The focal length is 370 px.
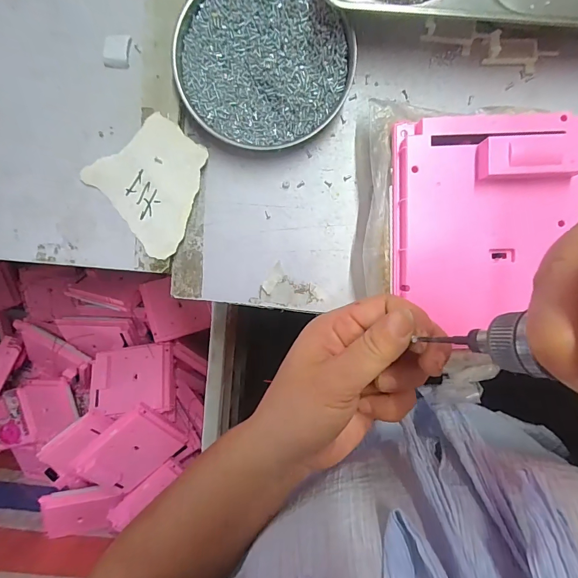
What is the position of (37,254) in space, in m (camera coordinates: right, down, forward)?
(-0.211, -0.029, 0.309)

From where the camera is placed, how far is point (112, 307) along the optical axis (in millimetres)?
750

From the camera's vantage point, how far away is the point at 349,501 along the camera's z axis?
22.4cm

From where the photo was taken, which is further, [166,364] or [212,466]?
[166,364]

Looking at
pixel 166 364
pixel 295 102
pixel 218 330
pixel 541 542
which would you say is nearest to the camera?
pixel 541 542

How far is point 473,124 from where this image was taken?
25.1 cm

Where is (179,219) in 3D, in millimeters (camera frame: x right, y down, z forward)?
(-91, -57, 305)

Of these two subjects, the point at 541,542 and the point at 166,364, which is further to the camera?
the point at 166,364

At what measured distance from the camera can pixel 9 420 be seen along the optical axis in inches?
33.02

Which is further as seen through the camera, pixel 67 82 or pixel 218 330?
pixel 218 330

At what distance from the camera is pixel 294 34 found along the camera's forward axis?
0.288m

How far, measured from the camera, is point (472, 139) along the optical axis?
247 mm

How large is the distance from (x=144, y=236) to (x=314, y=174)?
151 millimetres

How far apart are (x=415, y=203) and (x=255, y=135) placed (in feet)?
0.446

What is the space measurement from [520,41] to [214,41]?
0.243 metres

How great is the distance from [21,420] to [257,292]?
84.2 cm

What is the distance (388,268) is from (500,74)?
18.9cm

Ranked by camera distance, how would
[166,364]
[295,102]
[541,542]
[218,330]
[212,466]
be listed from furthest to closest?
[166,364] → [218,330] → [295,102] → [212,466] → [541,542]

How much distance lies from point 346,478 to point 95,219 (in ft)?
0.915

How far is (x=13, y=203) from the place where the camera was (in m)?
0.312

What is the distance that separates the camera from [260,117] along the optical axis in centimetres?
29.6

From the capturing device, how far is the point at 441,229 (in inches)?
9.95

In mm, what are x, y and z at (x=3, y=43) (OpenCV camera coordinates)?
(-235, -202, 304)
